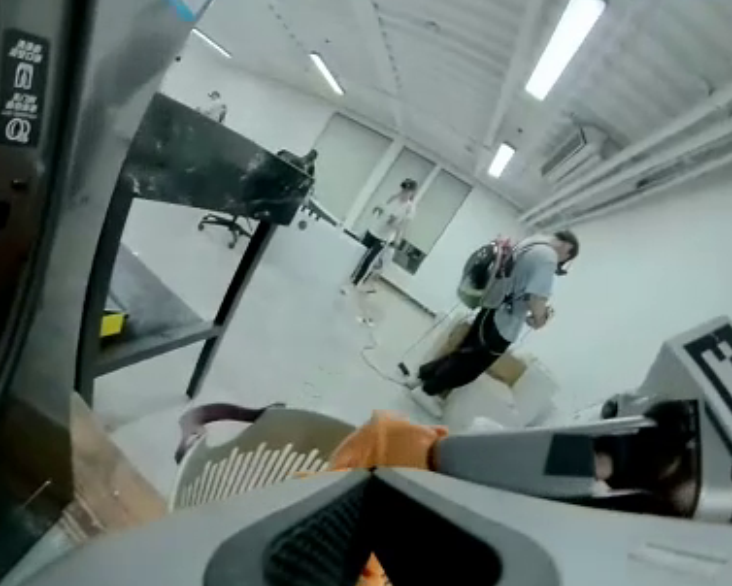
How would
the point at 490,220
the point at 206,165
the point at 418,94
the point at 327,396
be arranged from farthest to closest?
the point at 490,220
the point at 418,94
the point at 327,396
the point at 206,165

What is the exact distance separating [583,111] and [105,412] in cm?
387.1

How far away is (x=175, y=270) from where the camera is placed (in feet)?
5.732

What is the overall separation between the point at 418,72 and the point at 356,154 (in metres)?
2.048

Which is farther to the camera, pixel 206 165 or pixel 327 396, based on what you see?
pixel 327 396

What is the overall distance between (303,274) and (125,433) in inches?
100.88

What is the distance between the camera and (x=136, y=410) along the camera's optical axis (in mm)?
752

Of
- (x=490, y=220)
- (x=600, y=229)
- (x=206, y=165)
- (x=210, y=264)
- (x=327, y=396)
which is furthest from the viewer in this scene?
(x=490, y=220)

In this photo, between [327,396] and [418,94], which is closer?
[327,396]

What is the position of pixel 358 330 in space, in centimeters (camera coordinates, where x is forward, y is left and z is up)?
(263.1, 7.2, -34.2)

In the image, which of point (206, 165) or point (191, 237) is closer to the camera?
point (206, 165)

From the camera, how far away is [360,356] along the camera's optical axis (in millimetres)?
2192

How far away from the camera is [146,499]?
1.144 ft

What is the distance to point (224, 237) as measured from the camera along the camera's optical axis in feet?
9.265

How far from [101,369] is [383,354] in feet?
7.161

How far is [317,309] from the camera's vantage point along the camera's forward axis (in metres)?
2.560

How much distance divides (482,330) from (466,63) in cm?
287.0

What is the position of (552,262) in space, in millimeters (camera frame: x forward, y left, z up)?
(1554, -1090, 198)

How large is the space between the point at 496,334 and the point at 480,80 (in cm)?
288.2

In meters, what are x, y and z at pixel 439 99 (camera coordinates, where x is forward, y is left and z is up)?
(3.675, -0.997, 2.697)

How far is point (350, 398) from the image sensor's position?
1.601 meters

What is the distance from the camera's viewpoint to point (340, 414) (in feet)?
4.637

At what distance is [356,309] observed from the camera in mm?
3205
